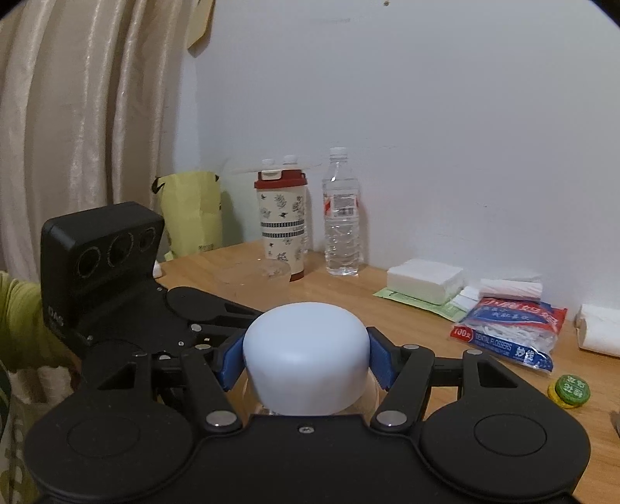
farther target (pixel [85, 336], the yellow bag) ... The yellow bag.
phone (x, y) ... No phone in view.
patterned tumbler in frame ... 1.
estimated depth of the white cap near [306, 364] ... 11 centimeters.
